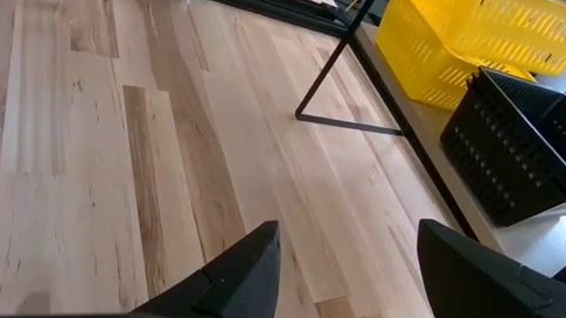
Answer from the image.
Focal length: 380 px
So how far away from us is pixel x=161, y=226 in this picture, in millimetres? 313 mm
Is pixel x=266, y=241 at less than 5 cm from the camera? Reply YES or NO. NO
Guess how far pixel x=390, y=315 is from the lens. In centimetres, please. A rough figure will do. 35 cm
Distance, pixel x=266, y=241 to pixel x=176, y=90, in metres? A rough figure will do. 0.37 m
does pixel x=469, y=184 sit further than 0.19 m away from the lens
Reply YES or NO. YES
